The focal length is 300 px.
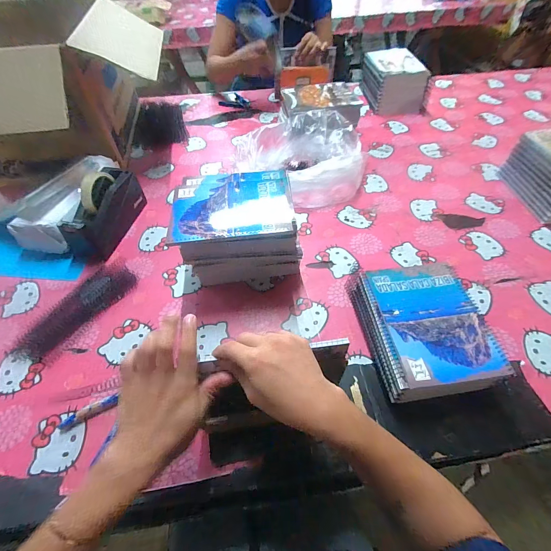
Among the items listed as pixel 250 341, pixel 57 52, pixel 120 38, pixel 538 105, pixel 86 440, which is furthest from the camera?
pixel 538 105

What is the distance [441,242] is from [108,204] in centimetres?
72.7

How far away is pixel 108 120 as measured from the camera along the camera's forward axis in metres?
0.77

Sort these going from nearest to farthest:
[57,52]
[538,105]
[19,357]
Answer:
1. [19,357]
2. [57,52]
3. [538,105]

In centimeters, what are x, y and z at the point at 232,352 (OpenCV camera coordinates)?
(-4.4, 7.9, 30.5)

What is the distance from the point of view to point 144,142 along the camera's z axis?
0.91 meters

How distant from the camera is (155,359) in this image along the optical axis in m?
0.31

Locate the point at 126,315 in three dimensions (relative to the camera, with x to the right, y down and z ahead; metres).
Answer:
(-0.278, 0.075, 0.553)

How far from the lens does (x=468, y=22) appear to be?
200.6 cm

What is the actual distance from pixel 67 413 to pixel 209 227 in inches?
14.19

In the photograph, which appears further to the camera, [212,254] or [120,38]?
[120,38]

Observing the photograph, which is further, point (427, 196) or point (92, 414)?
point (427, 196)

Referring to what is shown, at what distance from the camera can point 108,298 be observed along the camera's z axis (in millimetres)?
574

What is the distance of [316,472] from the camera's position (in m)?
0.52

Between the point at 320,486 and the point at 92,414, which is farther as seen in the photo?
the point at 320,486

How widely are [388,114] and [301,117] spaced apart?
0.41 meters

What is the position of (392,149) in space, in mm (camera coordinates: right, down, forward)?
(346, -371, 874)

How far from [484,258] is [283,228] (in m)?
0.46

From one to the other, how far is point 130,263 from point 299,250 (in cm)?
36.0

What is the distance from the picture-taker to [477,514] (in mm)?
303

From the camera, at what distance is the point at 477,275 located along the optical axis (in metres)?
0.60

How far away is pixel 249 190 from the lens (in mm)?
534

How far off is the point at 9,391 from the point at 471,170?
1.11m
